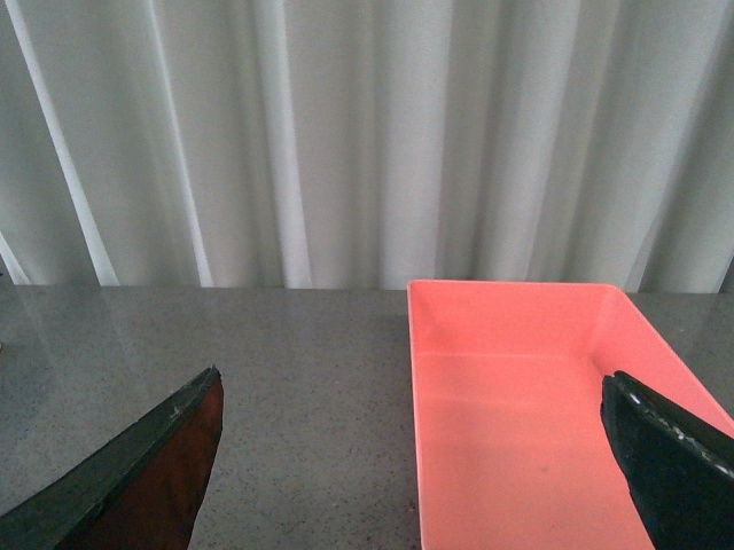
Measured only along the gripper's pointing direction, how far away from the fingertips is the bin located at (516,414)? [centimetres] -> Approx. 27.7 centimetres.
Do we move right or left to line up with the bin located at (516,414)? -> Right.
